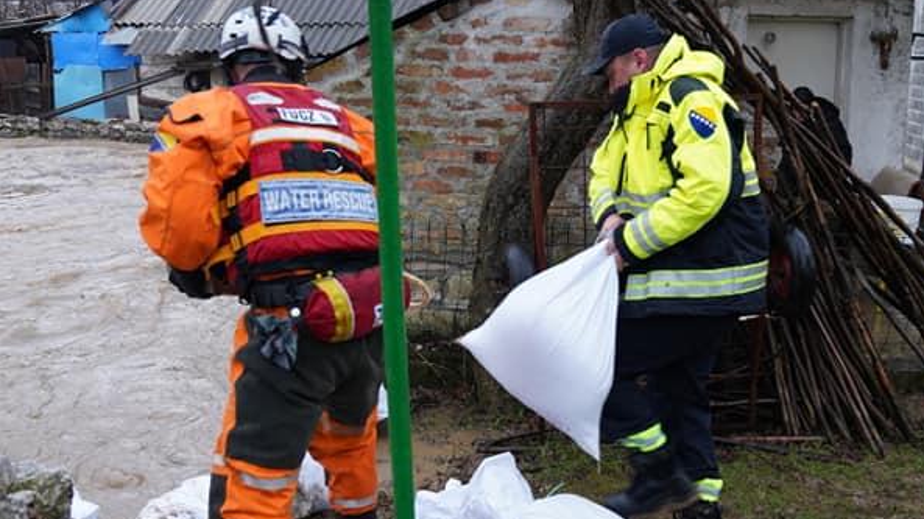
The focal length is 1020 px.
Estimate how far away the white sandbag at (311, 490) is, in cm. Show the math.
Edges: (305, 454), (305, 518)
Real size ≈ 25.4 cm
Size in pixels = 518 - 454 = 64 px
Depth = focal length × real size / size in pixels = 1020 × 25.4 / 64 = 404.8 cm
